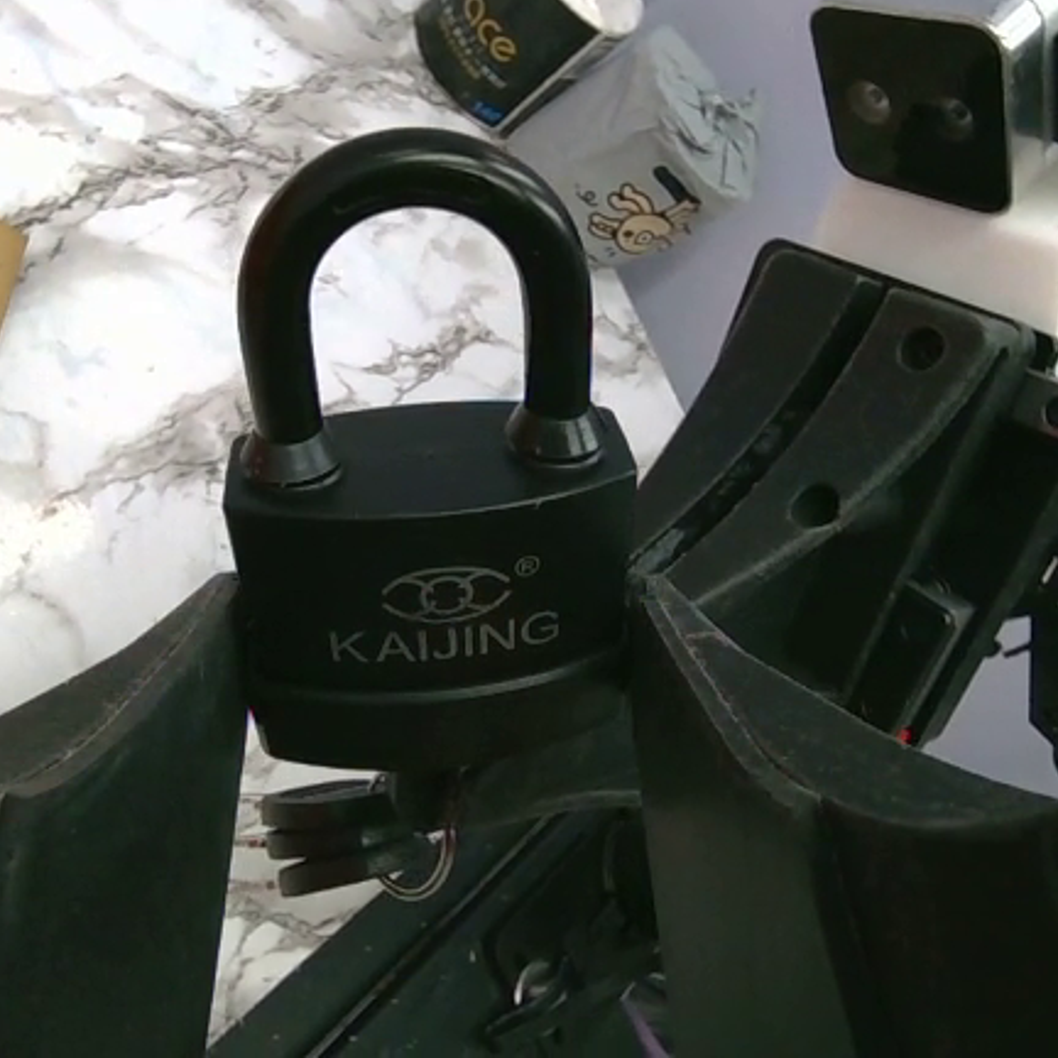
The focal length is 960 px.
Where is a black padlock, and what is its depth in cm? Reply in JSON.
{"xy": [434, 554], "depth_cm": 11.8}
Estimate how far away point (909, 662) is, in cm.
18.1
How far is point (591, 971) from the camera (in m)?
0.448
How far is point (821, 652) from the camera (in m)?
0.187
